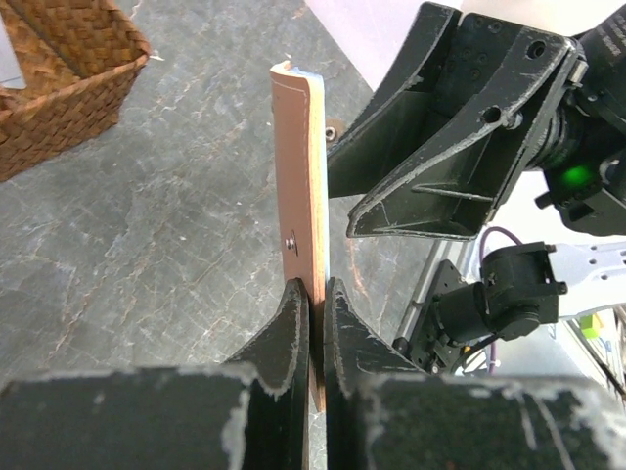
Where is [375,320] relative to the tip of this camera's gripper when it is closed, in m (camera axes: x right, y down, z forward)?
(0.064, 0.072, 0.301)

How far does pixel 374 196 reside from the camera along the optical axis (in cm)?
18.2

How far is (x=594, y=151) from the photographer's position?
0.273 meters

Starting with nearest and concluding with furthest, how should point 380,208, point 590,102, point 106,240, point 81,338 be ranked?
point 380,208
point 590,102
point 81,338
point 106,240

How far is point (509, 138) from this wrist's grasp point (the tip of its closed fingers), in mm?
125

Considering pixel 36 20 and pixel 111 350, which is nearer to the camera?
pixel 111 350

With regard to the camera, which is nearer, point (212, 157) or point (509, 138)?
point (509, 138)

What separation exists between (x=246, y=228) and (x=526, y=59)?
0.266m

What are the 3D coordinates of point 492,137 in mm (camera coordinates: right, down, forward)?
(89, -48, 206)

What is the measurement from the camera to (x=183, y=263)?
12.97 inches

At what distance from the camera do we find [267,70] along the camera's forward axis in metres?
0.514

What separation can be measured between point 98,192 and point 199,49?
216 millimetres

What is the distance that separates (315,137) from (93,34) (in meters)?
0.284

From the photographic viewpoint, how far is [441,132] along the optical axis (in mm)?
188

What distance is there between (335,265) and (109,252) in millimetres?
224

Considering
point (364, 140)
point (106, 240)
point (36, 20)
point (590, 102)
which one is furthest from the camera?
point (36, 20)

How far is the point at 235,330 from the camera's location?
33.4 centimetres

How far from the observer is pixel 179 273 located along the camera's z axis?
0.325 metres

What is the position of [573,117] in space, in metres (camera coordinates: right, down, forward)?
(0.164, -0.074, 0.260)

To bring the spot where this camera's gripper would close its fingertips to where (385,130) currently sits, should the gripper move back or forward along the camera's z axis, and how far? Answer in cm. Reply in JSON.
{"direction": "forward", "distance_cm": 6.6}

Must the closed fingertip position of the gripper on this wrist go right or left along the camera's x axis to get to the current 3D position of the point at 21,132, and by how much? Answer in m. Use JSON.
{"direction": "left", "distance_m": 0.160}

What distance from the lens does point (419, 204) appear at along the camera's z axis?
0.204 meters

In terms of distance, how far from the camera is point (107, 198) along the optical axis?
31.1 cm

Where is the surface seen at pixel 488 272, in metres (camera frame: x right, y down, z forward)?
(0.192, 0.041, 0.456)

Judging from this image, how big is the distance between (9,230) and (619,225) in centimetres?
39.9

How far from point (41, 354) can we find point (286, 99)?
22.4 cm
